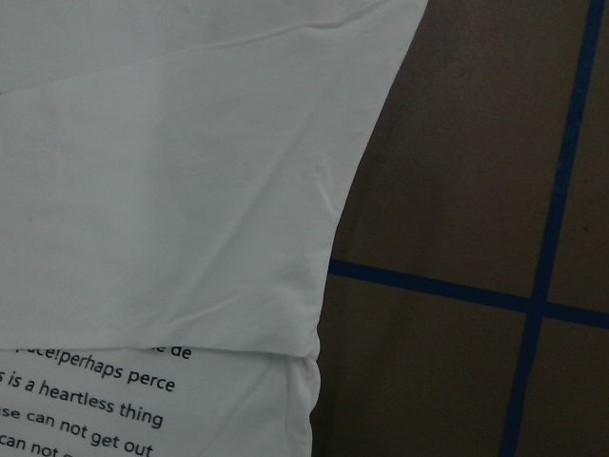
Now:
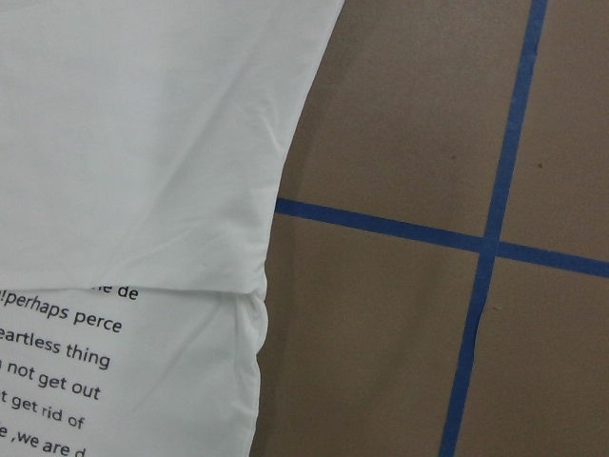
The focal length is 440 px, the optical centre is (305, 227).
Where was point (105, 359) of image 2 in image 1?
[158, 418]
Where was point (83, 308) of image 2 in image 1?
[136, 368]
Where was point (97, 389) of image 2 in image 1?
[149, 448]
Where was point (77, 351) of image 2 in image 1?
[131, 410]
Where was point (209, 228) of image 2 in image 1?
[264, 290]
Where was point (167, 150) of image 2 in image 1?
[222, 212]
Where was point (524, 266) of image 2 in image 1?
[571, 327]
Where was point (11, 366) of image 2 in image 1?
[64, 424]
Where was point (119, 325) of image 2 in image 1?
[172, 384]
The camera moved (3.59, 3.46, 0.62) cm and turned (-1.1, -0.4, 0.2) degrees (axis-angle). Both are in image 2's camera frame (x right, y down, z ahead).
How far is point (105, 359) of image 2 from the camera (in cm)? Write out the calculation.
In image 1: (158, 418)
Lens distortion: small
Corrected for the turn = (158, 418) rotated by (1.1, 0.4, -0.2) degrees = (163, 408)
Disparity in x = 163 − 105 = 58 px
Pixels from centre = 163 − 305 = -142 px
Depth = (focal length × move right − pixels from centre × move ahead) ÷ disparity = (440 × 3.59 − (-142) × 0.62) ÷ 58 = (1579.6 − (-88.04)) ÷ 58 = 1667.64 ÷ 58 = 28.8 cm
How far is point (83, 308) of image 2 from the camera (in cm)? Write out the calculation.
In image 1: (136, 368)
Lens distortion: small
Corrected for the turn = (136, 368) rotated by (1.1, 0.4, -0.2) degrees = (141, 359)
Disparity in x = 141 − 83 = 58 px
Pixels from centre = 141 − 305 = -164 px
Depth = (focal length × move right − pixels from centre × move ahead) ÷ disparity = (440 × 3.59 − (-164) × 0.62) ÷ 58 = (1579.6 − (-101.68)) ÷ 58 = 1681.28 ÷ 58 = 29.0 cm
